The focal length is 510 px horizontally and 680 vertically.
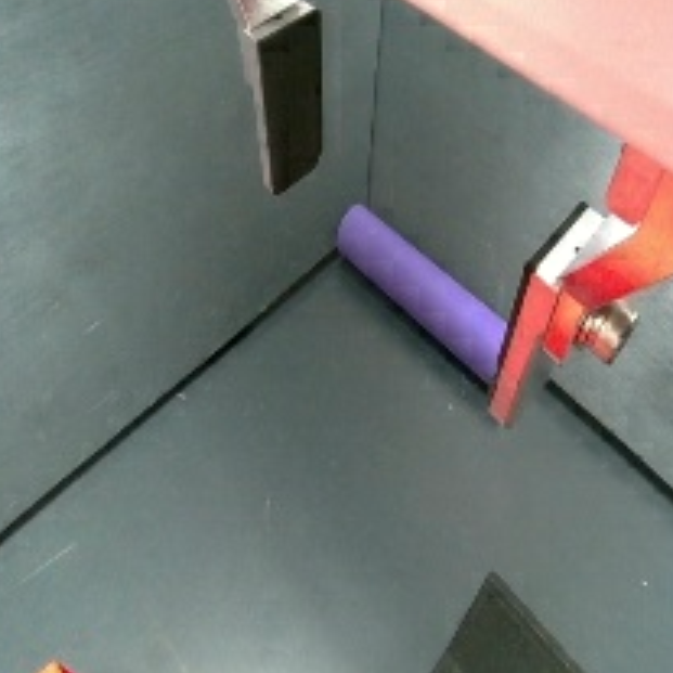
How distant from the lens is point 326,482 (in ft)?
1.011

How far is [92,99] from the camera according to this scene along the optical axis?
0.313 metres

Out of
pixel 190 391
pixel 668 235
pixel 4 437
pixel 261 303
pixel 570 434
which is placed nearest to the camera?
pixel 668 235

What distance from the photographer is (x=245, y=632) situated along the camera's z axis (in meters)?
0.266

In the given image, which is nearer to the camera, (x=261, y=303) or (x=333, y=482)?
(x=333, y=482)

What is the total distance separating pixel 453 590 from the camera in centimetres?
27.3

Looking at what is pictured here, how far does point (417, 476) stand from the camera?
1.011 feet

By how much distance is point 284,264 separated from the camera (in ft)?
1.232

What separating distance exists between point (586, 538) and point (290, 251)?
242 millimetres

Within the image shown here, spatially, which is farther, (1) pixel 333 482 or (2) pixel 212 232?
(2) pixel 212 232

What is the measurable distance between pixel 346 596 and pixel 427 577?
0.046 metres

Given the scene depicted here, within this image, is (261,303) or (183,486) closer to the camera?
(183,486)

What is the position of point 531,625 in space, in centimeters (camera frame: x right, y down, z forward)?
(9.1, 10.2, 22.9)

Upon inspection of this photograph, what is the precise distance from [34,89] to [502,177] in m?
0.294

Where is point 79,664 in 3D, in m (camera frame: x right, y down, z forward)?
(-0.133, 0.128, 0.261)

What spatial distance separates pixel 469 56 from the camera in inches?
14.70

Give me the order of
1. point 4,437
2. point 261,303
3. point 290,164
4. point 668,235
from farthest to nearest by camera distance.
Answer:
point 261,303 → point 4,437 → point 290,164 → point 668,235

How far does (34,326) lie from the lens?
299 millimetres

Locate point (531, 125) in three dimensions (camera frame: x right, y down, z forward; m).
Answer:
(0.134, -0.108, 0.347)

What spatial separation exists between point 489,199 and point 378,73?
12.6 cm

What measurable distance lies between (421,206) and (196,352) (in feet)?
0.599

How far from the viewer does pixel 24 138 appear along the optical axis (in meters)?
0.297

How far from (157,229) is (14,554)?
165 mm
